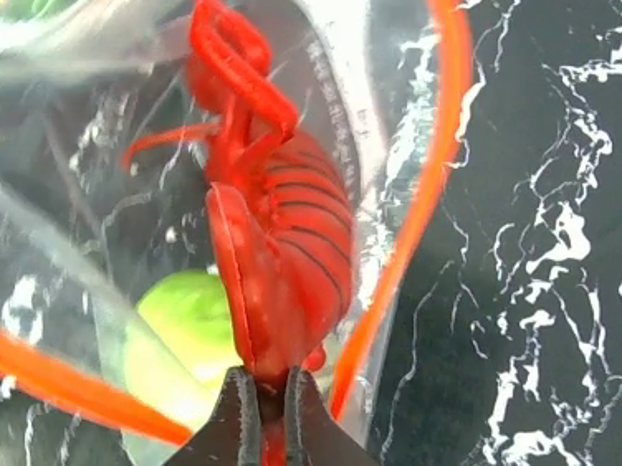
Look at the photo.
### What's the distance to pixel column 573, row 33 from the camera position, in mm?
493 mm.

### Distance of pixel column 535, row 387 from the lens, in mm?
397 mm.

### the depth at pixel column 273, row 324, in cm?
14.7 cm.

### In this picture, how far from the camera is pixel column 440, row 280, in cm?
41.2 cm.

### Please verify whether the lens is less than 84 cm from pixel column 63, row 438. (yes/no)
Yes.

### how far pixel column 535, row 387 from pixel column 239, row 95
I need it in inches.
11.5 in.

